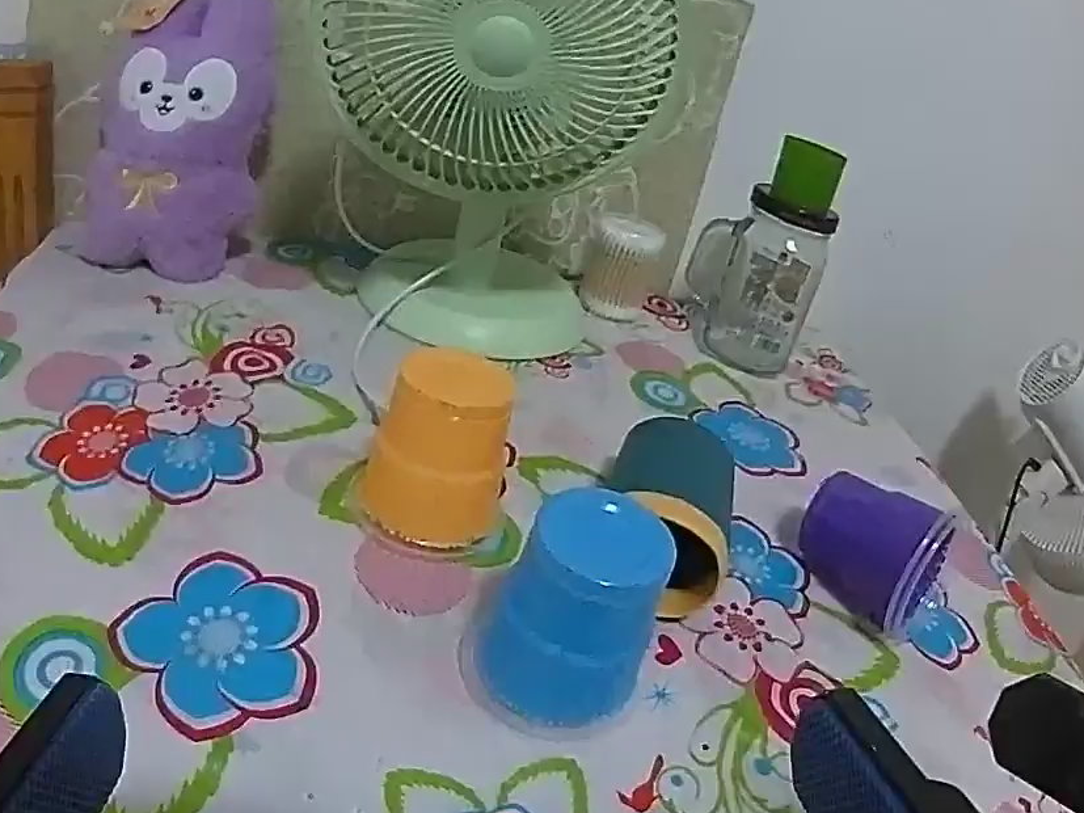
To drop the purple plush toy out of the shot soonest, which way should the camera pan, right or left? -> right
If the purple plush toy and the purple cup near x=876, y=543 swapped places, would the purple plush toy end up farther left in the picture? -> no
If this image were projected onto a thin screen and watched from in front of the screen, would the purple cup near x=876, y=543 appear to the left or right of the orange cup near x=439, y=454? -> right
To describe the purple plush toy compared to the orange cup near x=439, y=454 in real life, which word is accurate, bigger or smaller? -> bigger
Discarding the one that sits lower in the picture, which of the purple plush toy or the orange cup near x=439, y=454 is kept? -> the purple plush toy
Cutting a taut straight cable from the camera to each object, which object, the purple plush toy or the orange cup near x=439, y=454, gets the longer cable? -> the purple plush toy
